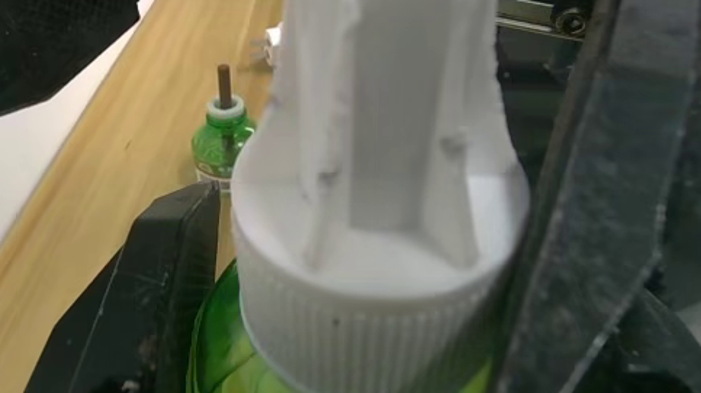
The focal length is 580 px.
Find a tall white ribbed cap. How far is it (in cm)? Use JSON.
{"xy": [380, 189], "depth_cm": 5.5}
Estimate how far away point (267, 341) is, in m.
0.061
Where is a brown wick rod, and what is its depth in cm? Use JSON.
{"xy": [224, 68], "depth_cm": 33.6}
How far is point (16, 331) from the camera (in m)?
0.276
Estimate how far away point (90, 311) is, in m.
0.064
